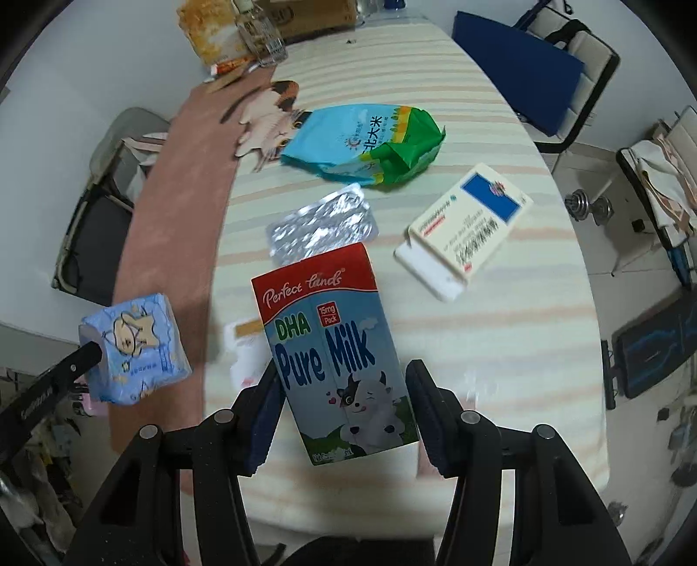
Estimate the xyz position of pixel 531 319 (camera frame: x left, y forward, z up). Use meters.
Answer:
(-0.164, 0.195, -0.021)

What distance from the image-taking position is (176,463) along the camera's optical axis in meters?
0.058

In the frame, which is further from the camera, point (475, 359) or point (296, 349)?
point (475, 359)

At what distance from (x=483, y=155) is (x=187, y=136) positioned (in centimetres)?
53.8

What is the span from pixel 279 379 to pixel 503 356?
0.613ft

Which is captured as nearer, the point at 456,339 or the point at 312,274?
the point at 312,274

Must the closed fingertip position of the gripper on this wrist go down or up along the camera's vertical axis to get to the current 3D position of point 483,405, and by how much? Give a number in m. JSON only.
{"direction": "down", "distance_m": 0.054}

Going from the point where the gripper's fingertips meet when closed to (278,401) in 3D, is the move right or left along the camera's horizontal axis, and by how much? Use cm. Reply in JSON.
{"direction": "left", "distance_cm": 2.7}

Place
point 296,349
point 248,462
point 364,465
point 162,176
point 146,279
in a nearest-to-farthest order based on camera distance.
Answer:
point 248,462, point 296,349, point 364,465, point 146,279, point 162,176

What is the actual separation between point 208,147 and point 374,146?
0.317 m

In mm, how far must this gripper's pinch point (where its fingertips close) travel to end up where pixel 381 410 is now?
41

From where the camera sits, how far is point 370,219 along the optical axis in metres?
0.252

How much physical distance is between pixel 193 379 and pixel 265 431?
0.772 feet

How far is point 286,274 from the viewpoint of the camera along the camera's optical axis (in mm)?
100

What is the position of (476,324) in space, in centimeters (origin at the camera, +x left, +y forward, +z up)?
(-11.0, 20.7, -2.4)

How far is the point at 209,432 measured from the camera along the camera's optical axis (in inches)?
2.52

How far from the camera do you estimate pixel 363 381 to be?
0.091 metres

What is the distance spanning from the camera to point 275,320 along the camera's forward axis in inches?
3.84

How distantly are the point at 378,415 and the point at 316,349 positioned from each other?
0.108 feet

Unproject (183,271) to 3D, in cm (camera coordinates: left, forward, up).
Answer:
(20.9, 30.0, 3.1)

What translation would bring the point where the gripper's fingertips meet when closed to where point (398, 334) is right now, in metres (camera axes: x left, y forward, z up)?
(-0.043, 0.092, 0.004)

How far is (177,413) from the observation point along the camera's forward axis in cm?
25.1

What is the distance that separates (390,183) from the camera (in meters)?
0.239

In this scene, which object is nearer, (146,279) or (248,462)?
(248,462)

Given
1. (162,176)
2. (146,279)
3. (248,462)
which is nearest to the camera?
(248,462)

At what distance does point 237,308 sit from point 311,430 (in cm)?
20.2

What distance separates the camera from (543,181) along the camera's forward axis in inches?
8.71
